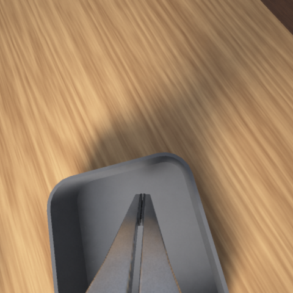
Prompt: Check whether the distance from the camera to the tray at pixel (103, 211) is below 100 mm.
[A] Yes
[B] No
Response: [B]

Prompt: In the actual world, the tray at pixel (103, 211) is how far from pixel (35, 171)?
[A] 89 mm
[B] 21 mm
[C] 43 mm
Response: [A]

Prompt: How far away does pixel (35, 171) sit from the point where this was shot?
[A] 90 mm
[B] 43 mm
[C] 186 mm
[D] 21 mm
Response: [C]

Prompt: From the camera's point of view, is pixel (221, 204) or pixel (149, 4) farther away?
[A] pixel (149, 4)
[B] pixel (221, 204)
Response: [A]

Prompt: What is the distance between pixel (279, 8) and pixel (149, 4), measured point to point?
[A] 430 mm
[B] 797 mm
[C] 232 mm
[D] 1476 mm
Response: [D]

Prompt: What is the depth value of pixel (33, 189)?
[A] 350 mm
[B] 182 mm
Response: [B]

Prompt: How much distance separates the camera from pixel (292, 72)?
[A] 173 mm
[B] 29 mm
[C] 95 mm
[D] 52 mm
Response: [A]

